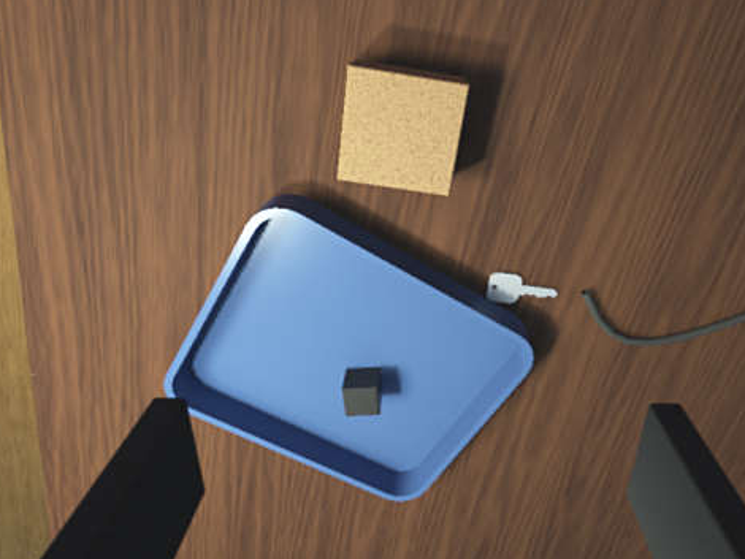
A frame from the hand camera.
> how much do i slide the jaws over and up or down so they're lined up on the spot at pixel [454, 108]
Move 0.018 m right and 0.028 m up.
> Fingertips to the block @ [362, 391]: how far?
Approximately 0.297 m.
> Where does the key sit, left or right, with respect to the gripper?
I'm going with right.
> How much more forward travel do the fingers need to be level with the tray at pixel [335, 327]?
0.258 m.
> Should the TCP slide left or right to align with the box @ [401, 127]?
My answer: left.
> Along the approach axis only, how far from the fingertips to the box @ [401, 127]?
Still 0.223 m.
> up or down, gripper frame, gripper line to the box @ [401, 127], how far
Around 0.017 m up, I think.
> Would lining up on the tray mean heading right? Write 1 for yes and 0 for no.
0
